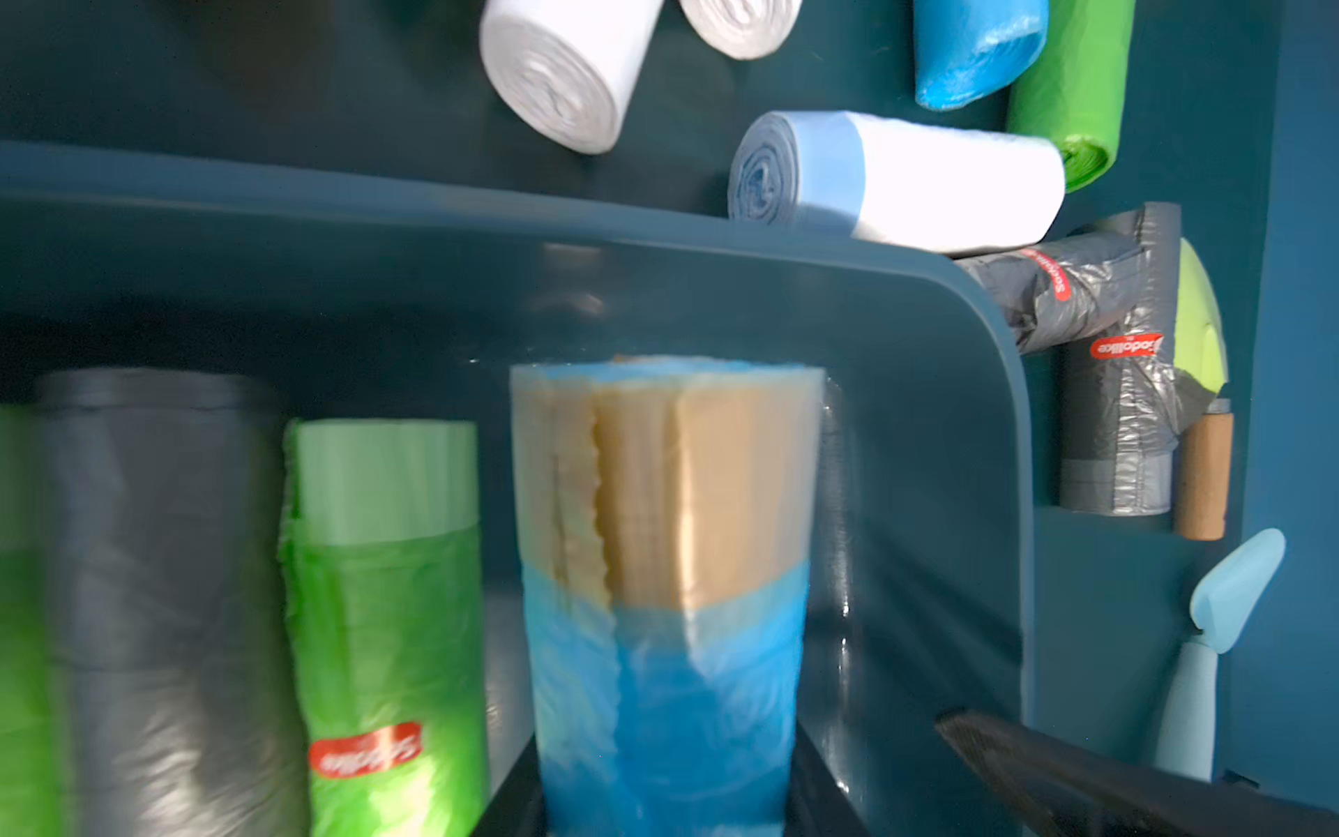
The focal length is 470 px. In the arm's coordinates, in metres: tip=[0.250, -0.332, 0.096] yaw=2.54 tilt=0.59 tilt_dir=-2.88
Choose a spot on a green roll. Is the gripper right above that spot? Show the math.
Green roll: pixel (383, 616)
Where the gripper would land: (571, 589)
Error right in the image: about -0.053 m
Error up in the image: about 0.014 m, after correcting for the viewing angle (in raw pixels, the point is below the landing spot)
Image right, in the arm's axes = (cos(yaw), sin(yaw)) = (cos(2.54), sin(2.54)) = (-0.824, 0.566)
Image up, in the arm's axes = (-sin(yaw), cos(yaw)) = (-0.566, -0.824)
Move = error right * image right + error up * image up = -0.053 * (-0.824, 0.566) + 0.014 * (-0.566, -0.824) = (0.036, -0.042) m
Target = tip + move = (0.250, -0.332) + (0.036, -0.042) = (0.286, -0.374) m
Distance to move = sqrt(0.036^2 + (-0.042)^2) = 0.055 m
Lined up (within 0.02 m)? 0.055 >= 0.02, so no
